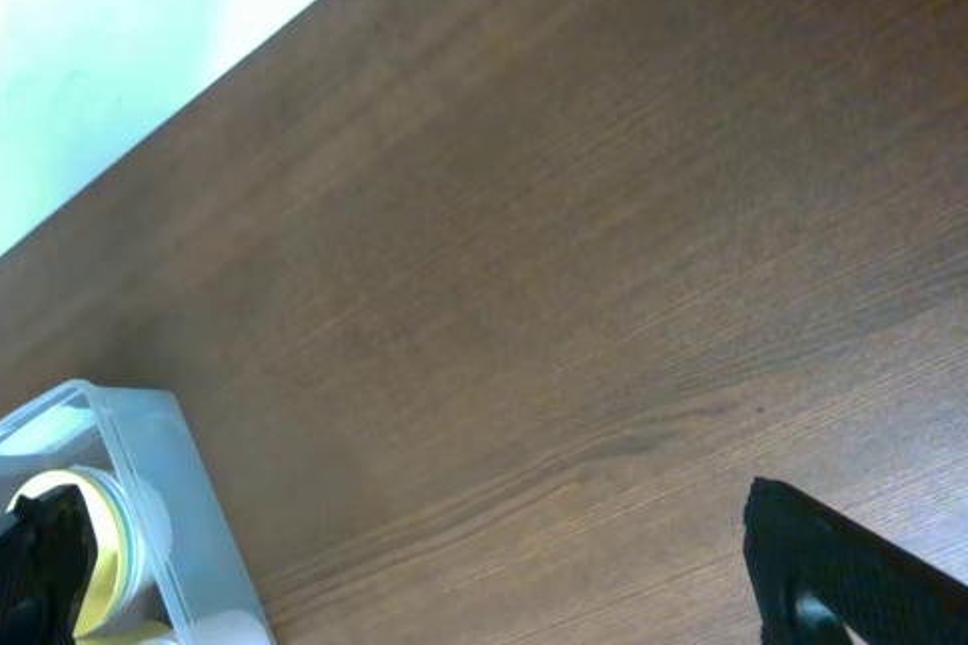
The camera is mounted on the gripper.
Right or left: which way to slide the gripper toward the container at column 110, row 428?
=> left
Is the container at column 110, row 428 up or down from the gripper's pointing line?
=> Down.
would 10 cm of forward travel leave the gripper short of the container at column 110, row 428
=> Yes.
